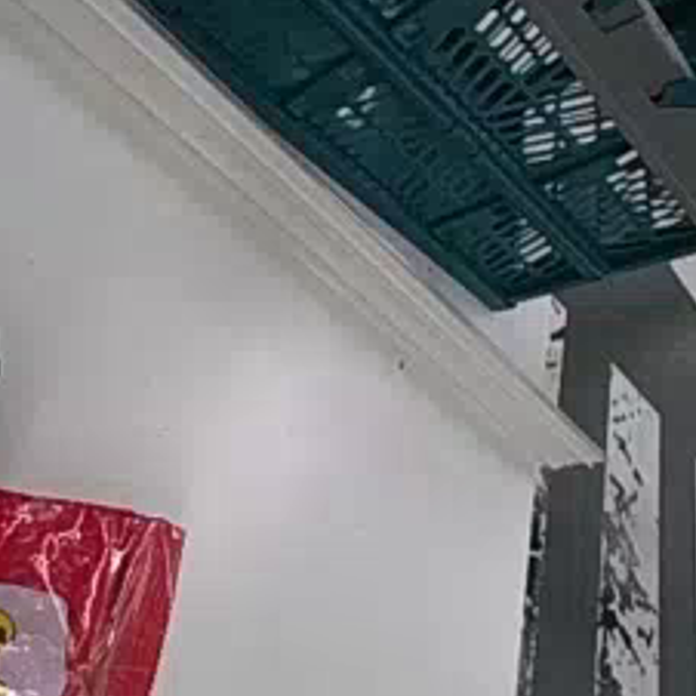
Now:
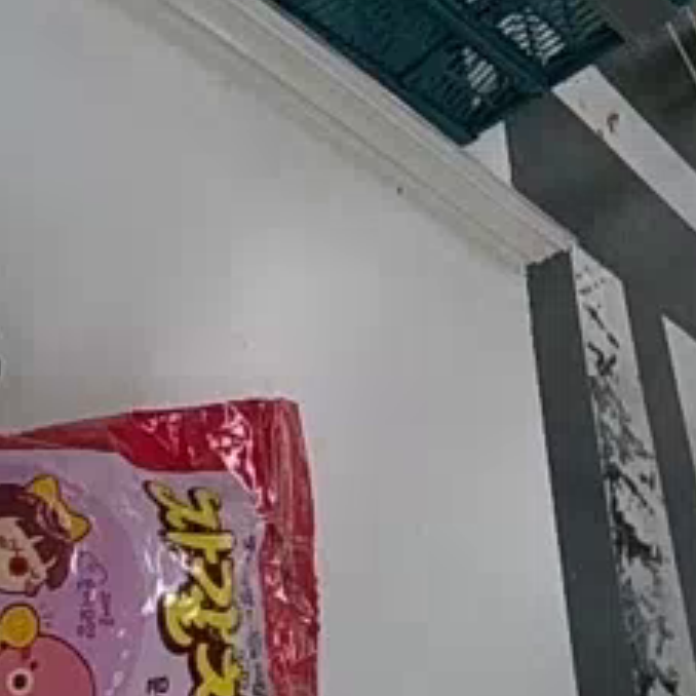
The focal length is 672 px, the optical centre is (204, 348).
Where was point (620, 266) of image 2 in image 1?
[659, 396]
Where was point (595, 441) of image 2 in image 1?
[597, 584]
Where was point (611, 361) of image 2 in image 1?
[631, 499]
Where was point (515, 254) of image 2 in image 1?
[530, 454]
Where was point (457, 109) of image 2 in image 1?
[497, 271]
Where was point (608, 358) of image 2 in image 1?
[628, 495]
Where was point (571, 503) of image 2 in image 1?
[556, 645]
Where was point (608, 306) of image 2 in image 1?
[639, 439]
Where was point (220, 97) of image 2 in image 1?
[188, 229]
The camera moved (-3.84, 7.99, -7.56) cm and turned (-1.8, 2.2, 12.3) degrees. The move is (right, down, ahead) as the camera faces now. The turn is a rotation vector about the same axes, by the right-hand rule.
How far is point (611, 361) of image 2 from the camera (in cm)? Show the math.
In image 1: (631, 499)
Lens distortion: small
Corrected for the turn = (631, 499) rotated by (1.8, -2.2, -12.3) degrees = (613, 385)
Shift in y = 385 − 361 = 24 px
Pixels from centre = 385 − 348 = 37 px
Depth = (focal length × move down − pixels from centre × move ahead) ÷ shift = (672 × 7.99 − 37 × (-7.56)) ÷ 24 = (5369.28 − (-279.72)) ÷ 24 = 5649 ÷ 24 = 235.4 cm
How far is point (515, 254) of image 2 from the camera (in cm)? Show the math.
In image 1: (530, 454)
Lens distortion: small
Corrected for the turn = (530, 454) rotated by (1.8, -2.2, -12.3) degrees = (510, 363)
Shift in y = 363 − 254 = 109 px
Pixels from centre = 363 − 348 = 15 px
Depth = (focal length × move down − pixels from centre × move ahead) ÷ shift = (672 × 7.99 − 15 × (-7.56)) ÷ 109 = (5369.28 − (-113.4)) ÷ 109 = 5482.68 ÷ 109 = 50.3 cm
